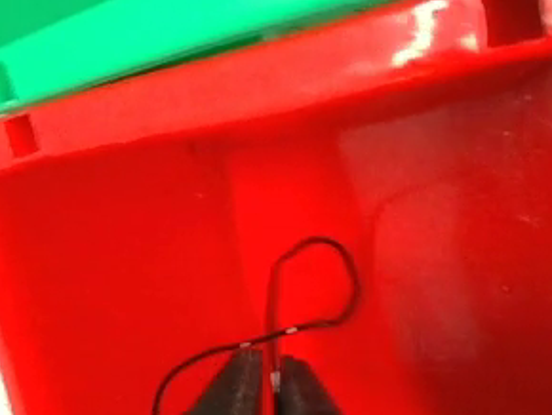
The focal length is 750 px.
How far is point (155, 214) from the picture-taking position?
18.6cm

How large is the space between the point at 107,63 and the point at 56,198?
0.06 m

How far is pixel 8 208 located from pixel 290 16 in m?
0.09

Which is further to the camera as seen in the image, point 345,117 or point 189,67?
point 345,117

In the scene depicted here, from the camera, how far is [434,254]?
17.8cm

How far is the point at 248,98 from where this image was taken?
0.333 feet

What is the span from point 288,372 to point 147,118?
4.8cm

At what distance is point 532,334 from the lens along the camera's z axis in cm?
16.9

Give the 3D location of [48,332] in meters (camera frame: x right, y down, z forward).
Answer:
(-0.050, 0.027, 0.161)

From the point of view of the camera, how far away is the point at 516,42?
0.08m

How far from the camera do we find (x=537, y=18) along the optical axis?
8.1cm

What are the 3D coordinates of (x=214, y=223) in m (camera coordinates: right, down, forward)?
(-0.017, 0.005, 0.202)

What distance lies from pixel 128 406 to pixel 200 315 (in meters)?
0.03

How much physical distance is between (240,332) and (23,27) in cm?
9.7

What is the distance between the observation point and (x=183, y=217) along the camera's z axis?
19.4cm

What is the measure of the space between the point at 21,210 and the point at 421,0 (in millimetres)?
104

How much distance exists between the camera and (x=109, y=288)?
17.4 cm

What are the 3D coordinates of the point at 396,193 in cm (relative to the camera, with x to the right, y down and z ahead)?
(2.9, -0.3, 18.0)

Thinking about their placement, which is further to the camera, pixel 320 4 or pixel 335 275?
pixel 335 275

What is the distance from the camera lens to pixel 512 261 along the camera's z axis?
16.7 centimetres

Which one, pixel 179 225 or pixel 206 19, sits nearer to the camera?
pixel 206 19
